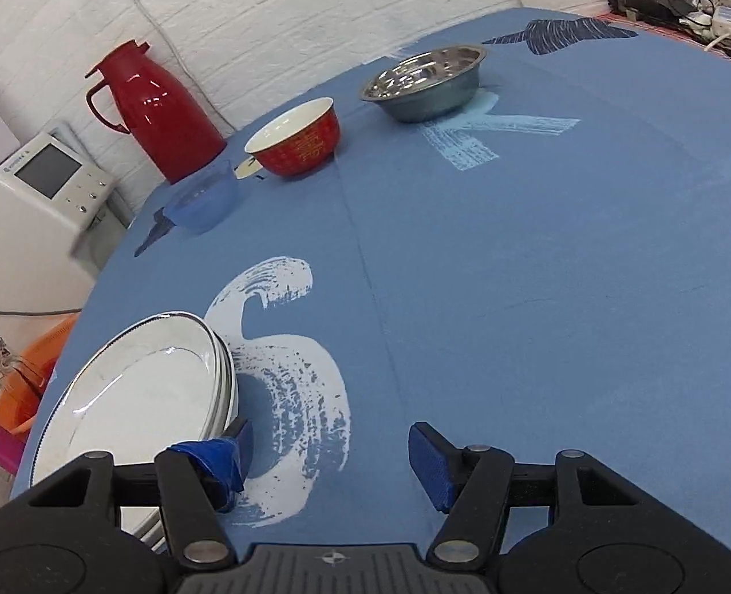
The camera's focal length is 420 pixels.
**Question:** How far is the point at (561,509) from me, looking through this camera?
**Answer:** around 6.4 centimeters

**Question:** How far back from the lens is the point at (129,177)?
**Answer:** around 82.6 centimeters

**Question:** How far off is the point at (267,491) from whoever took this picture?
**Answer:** around 19.6 centimeters

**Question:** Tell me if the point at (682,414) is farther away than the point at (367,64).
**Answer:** no

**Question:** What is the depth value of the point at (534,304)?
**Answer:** around 20.5 centimeters

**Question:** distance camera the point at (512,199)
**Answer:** around 26.9 centimeters

